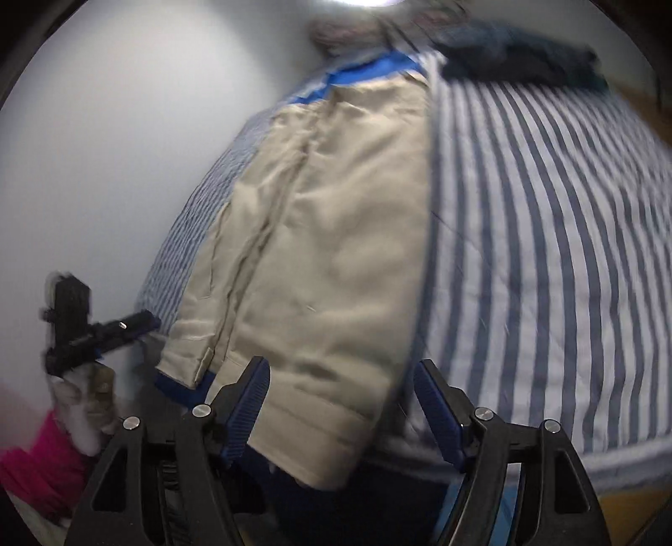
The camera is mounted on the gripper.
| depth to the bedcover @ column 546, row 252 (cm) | 12.1 |
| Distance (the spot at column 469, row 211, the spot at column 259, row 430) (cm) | 21.2 |
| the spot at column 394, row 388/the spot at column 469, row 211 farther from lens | spot at column 469, row 211 |
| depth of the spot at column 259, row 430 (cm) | 14.7 |
